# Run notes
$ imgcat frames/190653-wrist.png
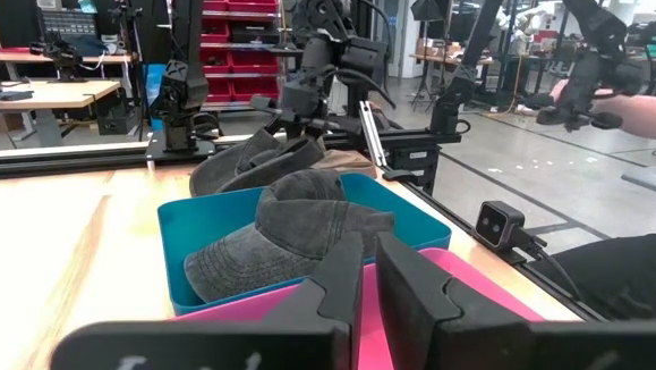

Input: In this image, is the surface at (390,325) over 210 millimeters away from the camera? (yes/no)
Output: No.
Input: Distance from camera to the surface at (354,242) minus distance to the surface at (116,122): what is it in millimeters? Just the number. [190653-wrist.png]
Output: -2248
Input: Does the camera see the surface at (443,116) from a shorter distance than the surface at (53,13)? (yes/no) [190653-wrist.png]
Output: Yes.
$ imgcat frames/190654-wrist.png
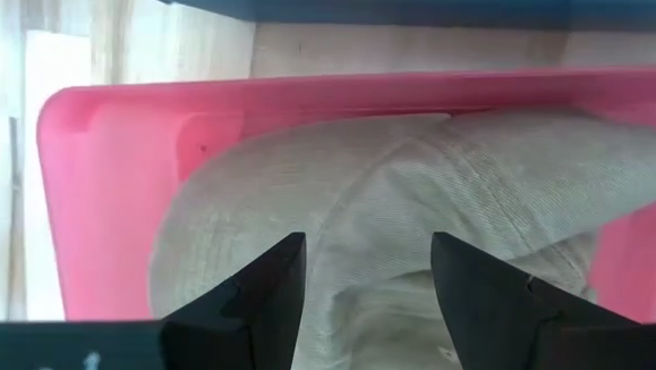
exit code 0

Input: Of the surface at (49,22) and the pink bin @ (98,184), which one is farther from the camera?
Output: surface at (49,22)
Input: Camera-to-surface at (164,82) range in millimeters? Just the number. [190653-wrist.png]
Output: 662
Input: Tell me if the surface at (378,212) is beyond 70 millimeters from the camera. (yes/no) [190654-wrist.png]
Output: Yes.
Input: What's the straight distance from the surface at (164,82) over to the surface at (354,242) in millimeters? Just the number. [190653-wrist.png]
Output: 669
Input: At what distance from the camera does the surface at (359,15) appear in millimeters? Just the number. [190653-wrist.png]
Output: 758
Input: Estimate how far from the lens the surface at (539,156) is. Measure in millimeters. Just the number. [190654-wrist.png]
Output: 130
